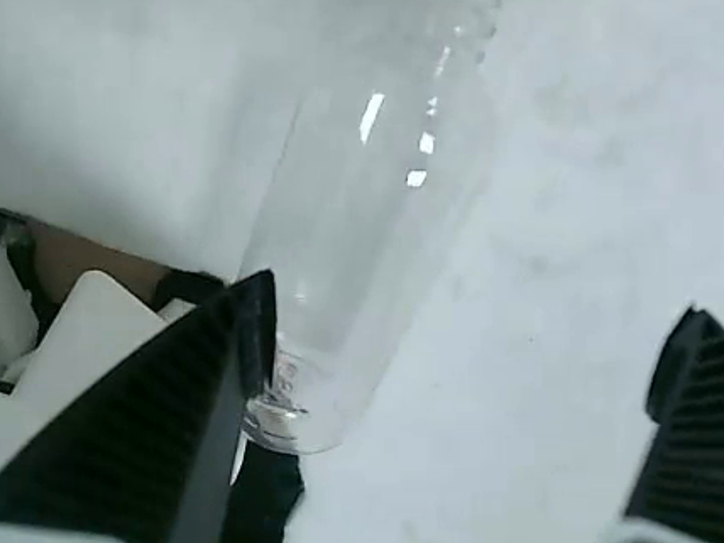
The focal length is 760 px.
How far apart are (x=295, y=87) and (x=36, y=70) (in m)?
0.06

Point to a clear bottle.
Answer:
(369,224)

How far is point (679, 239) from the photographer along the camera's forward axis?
0.19 metres

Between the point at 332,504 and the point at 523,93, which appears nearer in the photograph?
the point at 523,93

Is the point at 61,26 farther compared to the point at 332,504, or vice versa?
the point at 332,504

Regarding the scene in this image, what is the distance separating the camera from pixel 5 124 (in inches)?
7.12

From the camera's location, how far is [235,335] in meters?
0.12

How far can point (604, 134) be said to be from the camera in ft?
0.58

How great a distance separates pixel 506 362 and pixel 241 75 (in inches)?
4.09

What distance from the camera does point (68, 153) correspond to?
184 millimetres

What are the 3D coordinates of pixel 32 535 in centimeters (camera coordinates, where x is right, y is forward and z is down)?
(-3.3, 7.8, 2.7)

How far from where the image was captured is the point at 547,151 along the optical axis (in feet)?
0.59

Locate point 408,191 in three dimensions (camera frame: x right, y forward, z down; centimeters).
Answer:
(1.1, 18.7, -2.0)

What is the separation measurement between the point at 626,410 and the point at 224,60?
0.14 meters

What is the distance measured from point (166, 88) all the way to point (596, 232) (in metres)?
0.11

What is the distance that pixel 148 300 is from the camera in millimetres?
203

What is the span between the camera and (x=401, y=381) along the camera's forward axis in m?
0.21
